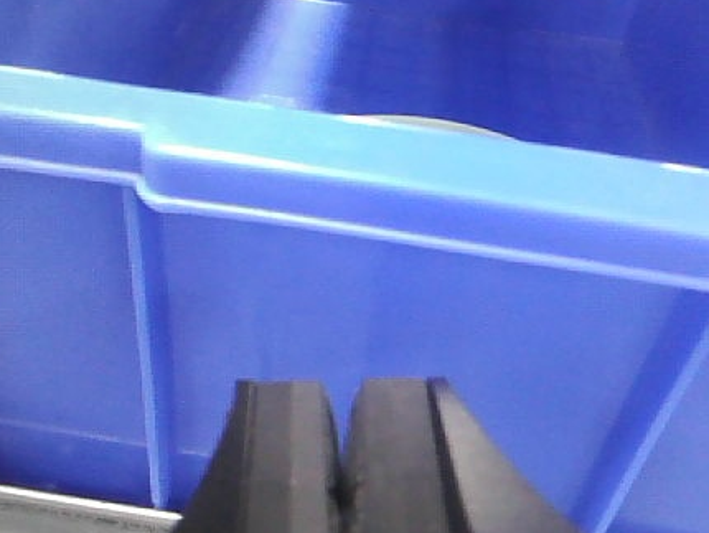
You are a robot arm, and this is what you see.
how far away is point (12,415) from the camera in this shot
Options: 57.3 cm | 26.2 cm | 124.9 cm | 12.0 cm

26.2 cm

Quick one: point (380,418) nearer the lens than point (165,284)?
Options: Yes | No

Yes

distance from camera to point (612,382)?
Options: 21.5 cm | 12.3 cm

21.5 cm

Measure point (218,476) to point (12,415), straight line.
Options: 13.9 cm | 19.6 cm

19.6 cm

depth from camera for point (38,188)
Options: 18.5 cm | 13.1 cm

18.5 cm

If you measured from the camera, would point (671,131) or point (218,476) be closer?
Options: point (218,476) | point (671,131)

point (218,476)

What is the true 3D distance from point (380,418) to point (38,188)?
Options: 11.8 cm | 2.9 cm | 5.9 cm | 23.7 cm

11.8 cm

